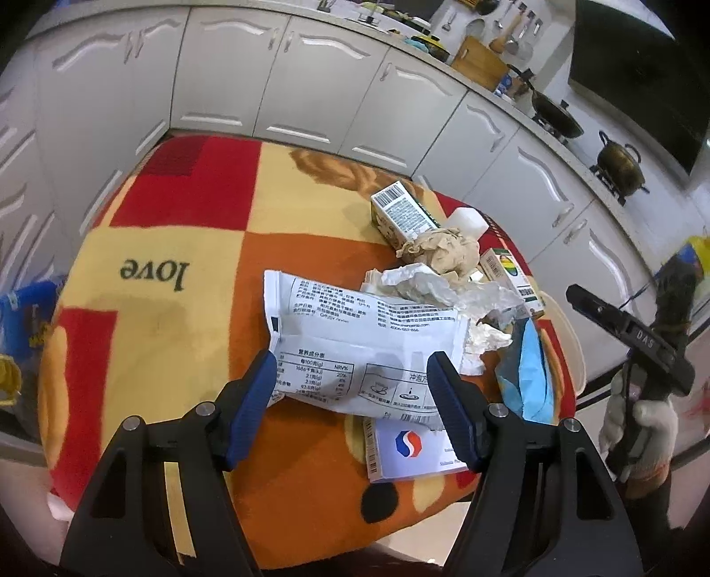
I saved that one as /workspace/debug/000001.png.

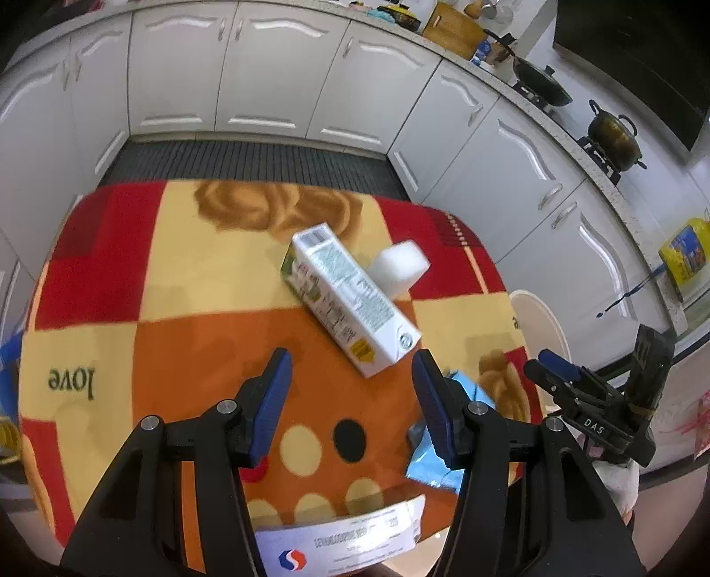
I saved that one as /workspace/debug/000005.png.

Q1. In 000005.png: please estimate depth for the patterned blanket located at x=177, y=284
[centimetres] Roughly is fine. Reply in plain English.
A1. The scene depth at the patterned blanket located at x=177, y=284 is 20 cm.

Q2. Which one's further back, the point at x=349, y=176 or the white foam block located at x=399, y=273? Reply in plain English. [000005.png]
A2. In terms of distance to the camera, between the point at x=349, y=176 and the white foam block located at x=399, y=273 the larger belongs to the point at x=349, y=176.

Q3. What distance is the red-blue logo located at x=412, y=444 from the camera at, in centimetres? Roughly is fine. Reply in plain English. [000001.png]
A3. Along the camera's viewing axis, the red-blue logo located at x=412, y=444 is 14 cm out.

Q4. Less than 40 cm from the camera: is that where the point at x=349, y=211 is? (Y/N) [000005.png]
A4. Y

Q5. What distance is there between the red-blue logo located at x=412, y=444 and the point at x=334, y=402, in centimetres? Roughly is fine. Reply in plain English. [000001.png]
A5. As the crow flies, the red-blue logo located at x=412, y=444 to the point at x=334, y=402 is 6 cm.

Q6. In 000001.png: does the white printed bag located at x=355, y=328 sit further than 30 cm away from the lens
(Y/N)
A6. N

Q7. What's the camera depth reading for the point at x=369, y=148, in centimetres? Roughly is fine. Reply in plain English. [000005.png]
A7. From where the picture was taken, the point at x=369, y=148 is about 135 cm away.

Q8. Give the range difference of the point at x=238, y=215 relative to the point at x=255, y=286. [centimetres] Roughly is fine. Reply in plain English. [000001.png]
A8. The point at x=238, y=215 is more remote from the camera than the point at x=255, y=286 by 3 cm.

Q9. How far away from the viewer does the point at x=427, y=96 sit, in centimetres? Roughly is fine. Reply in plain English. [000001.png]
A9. The z-distance from the camera to the point at x=427, y=96 is 108 cm.

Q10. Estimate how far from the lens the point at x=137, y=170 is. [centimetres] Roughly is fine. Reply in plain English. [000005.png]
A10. The distance between the camera and the point at x=137, y=170 comes out to 83 cm.

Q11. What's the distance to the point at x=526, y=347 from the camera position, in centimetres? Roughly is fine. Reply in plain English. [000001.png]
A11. The depth of the point at x=526, y=347 is 20 cm.

